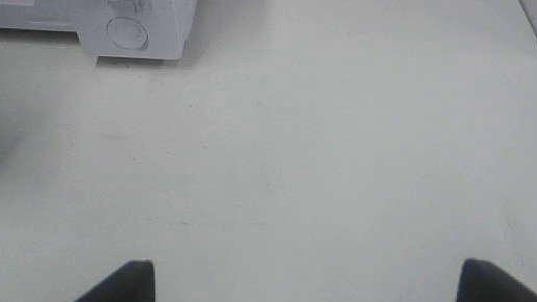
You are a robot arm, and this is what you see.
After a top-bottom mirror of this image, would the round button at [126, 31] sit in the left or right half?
left
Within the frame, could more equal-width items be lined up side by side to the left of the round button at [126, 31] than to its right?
no
